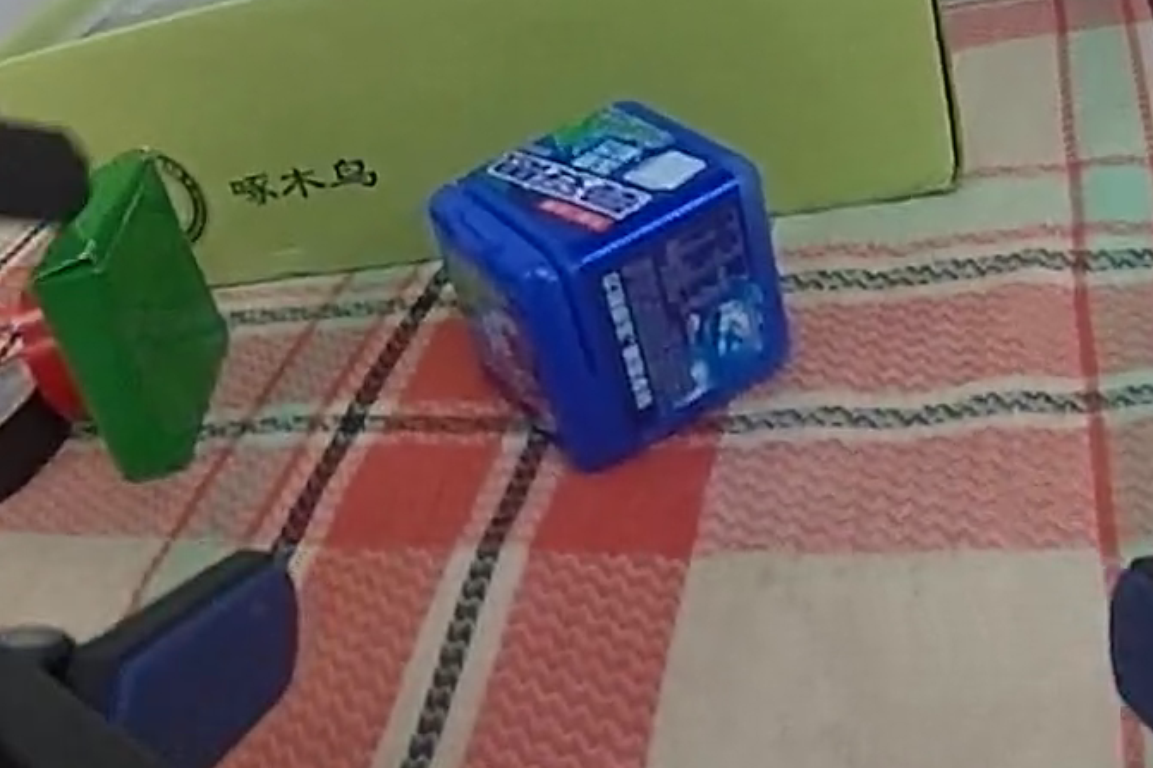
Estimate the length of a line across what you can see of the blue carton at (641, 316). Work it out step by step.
True size ≈ 6.9 cm
Edges: (560, 132), (688, 423)
Apparent size = sqrt((688 - 560)^2 + (423 - 132)^2) = 318 px
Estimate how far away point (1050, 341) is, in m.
0.274
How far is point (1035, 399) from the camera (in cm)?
25.9
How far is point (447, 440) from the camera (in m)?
0.288
